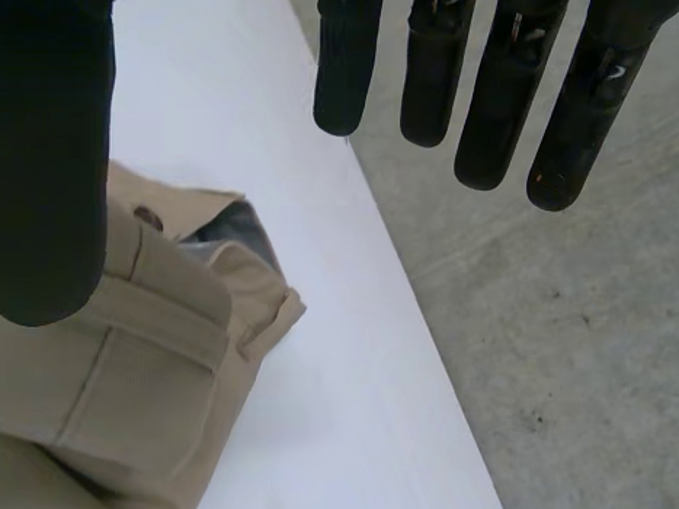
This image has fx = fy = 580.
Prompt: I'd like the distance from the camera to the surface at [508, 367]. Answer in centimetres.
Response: 63.8 centimetres

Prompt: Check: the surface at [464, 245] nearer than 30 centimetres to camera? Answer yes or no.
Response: No

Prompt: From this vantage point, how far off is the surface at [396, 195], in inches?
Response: 29.3 inches

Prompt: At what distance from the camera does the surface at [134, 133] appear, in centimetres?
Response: 43.4 centimetres

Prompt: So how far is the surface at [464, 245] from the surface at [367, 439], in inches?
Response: 11.6 inches

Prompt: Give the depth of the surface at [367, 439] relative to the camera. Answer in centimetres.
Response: 47.6 centimetres

